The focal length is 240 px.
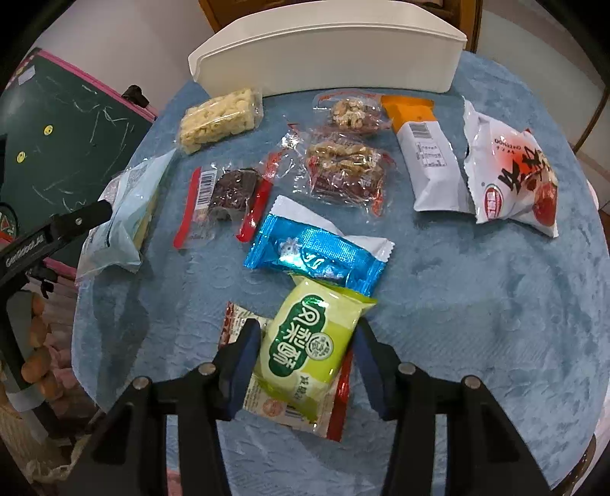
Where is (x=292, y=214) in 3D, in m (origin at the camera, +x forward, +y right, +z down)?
(0.146, -0.008, -0.031)

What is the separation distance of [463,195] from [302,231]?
0.110 m

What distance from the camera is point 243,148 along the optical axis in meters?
0.199

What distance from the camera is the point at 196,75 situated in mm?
181

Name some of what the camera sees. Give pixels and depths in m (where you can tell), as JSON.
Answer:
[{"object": "red-white bag", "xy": [515, 172]}, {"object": "green packet", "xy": [317, 324], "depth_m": 0.112}, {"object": "bin", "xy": [324, 57]}, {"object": "shiny blue packet", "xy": [317, 256], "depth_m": 0.129}, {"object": "red-edged packet", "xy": [339, 408], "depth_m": 0.103}, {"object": "yellow puffed snack block", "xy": [217, 118], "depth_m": 0.188}]

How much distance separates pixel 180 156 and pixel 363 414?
29.6 cm

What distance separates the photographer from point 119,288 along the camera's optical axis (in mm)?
182

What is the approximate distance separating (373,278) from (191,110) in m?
0.266

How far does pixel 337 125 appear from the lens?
15.2cm

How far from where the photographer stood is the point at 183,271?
16.8 centimetres

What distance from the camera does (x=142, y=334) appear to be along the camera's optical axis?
0.159 metres

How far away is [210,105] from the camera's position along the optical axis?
0.652 feet

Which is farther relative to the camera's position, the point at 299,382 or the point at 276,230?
the point at 276,230

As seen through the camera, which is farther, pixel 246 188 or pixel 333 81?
pixel 333 81

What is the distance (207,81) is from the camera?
0.191 m

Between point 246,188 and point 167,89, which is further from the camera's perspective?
point 167,89

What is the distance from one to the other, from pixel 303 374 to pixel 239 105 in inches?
9.31

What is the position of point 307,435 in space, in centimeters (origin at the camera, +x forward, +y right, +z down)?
(11.4, 0.1, 10.6)
